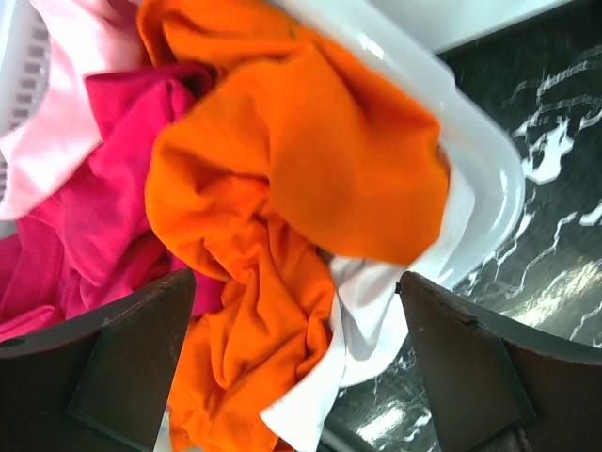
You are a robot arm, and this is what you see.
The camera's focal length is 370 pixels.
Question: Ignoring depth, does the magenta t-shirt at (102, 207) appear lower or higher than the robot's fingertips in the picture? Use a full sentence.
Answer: In the picture, the magenta t-shirt at (102, 207) appears higher than the robot's fingertips.

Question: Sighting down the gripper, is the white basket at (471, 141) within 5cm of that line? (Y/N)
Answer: N

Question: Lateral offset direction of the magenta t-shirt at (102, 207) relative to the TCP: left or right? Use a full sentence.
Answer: The lateral correction needed for the magenta t-shirt at (102, 207) is to the left.

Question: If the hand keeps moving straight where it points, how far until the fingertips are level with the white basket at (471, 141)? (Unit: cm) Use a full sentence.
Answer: Along the gripper's pointing direction, the white basket at (471, 141) lies ahead of the fingertips by 4.1cm.

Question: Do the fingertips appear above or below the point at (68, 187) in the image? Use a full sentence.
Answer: The fingertips appear below the point at (68, 187) in the image.

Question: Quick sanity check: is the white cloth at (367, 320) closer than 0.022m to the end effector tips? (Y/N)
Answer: N

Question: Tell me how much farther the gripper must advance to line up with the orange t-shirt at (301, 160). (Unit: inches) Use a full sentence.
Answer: The approach-axis offset between the TCP and the orange t-shirt at (301, 160) is 1.4in.

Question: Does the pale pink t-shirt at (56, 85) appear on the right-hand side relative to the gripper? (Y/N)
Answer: N

